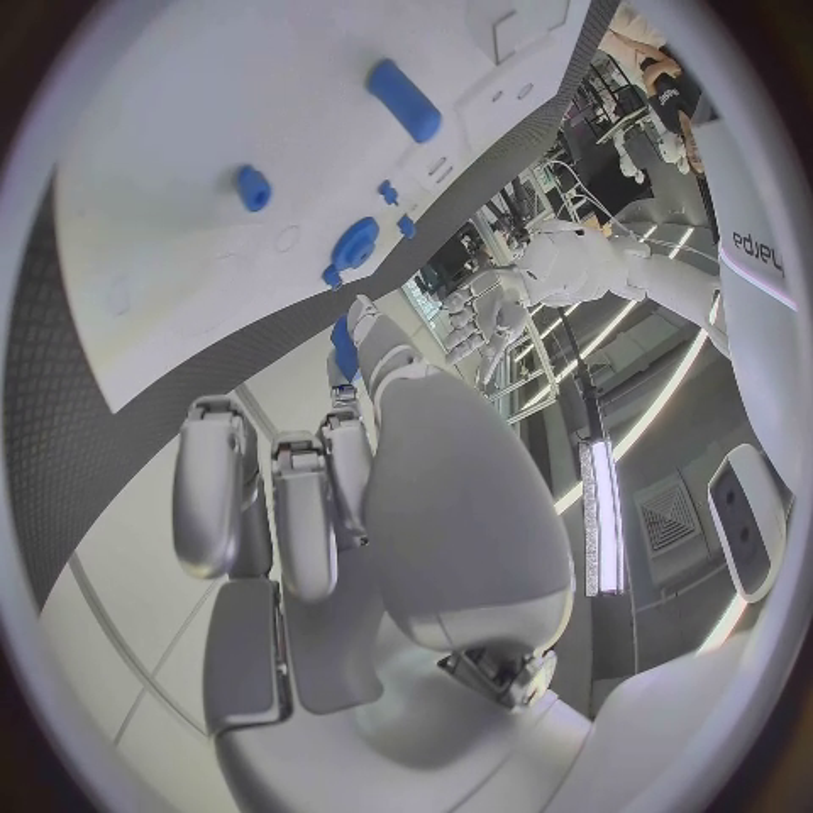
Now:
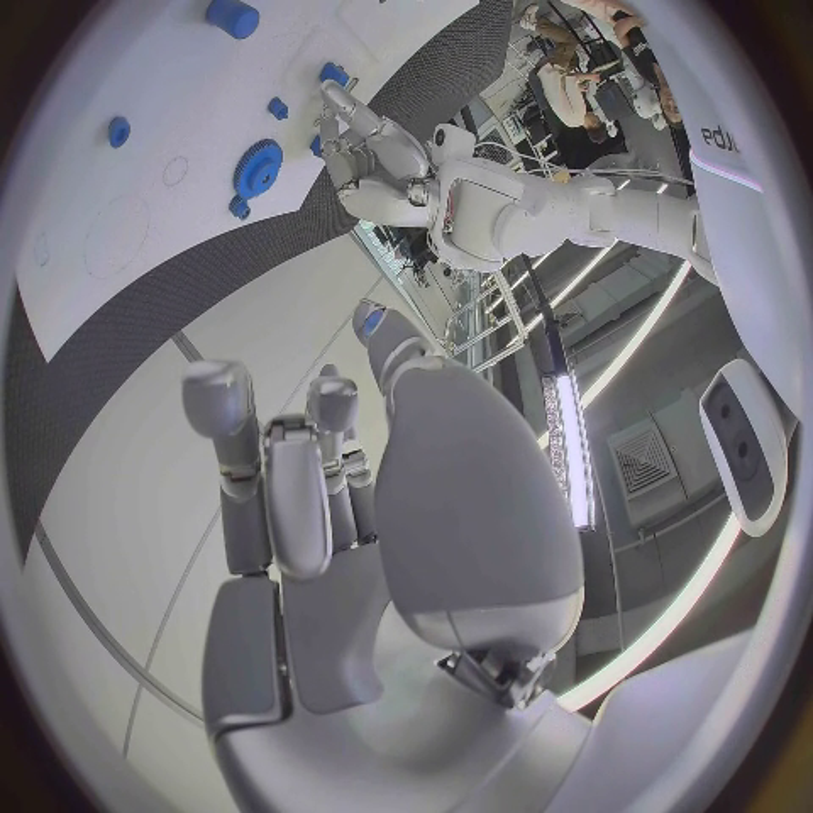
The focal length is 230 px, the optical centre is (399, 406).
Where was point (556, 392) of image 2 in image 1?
[592, 457]
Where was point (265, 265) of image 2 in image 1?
[331, 320]
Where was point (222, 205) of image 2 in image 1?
[317, 273]
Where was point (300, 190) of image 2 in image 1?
[378, 260]
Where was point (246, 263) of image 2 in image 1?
[318, 320]
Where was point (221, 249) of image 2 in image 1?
[302, 310]
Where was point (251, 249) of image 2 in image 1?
[325, 309]
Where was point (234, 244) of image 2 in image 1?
[314, 306]
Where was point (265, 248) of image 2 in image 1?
[336, 307]
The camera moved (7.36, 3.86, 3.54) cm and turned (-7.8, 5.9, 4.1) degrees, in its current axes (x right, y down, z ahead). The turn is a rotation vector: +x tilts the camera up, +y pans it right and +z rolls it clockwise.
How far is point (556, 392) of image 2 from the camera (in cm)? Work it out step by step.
Match in image 1: (592, 457)
Lens distortion: too large to triangulate
Depth ≈ 59.7 cm
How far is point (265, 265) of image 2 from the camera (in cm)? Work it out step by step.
Match in image 1: (331, 320)
Lens distortion: too large to triangulate
Depth ≈ 40.0 cm
